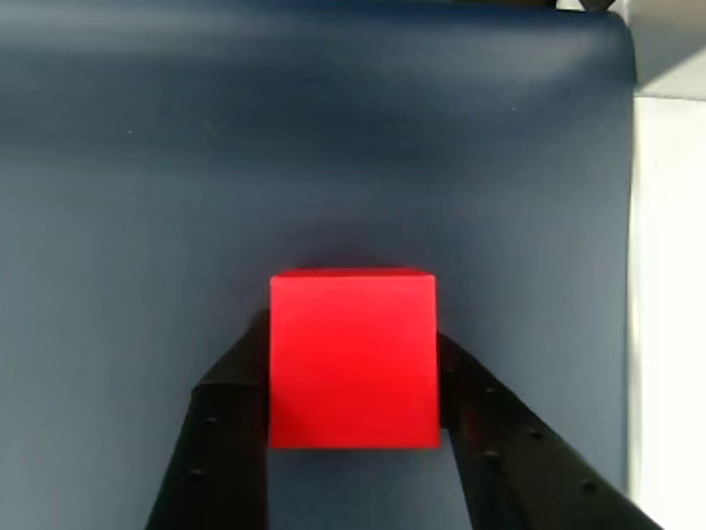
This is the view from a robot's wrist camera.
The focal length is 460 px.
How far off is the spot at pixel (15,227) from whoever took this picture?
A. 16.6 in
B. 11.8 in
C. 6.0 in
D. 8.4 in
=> C.
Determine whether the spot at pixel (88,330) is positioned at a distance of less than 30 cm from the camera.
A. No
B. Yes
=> B.
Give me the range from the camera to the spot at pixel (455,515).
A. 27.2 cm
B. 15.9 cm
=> B.
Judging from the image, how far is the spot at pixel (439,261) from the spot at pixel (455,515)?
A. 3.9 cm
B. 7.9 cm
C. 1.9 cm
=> B.
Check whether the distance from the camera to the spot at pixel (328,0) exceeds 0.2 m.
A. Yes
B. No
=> B.
